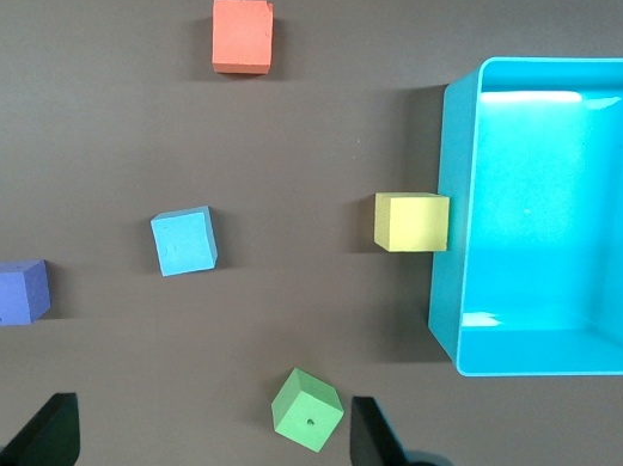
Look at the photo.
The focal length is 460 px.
How far from the tips of my gripper is the blue block at (x=8, y=290)? Roughly is fine. Write numbers in words.

Forty-two centimetres

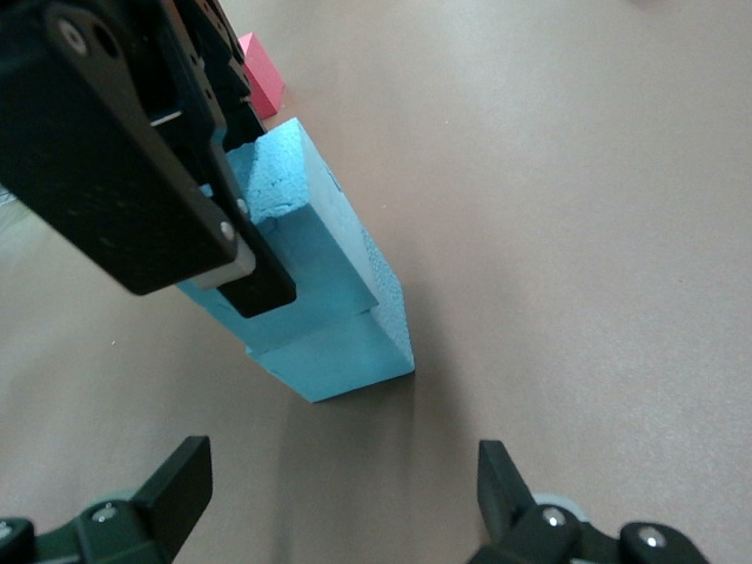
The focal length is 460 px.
How far from the tips of my gripper is the blue block? Roughly is fine. Write numbers in words.

Five centimetres

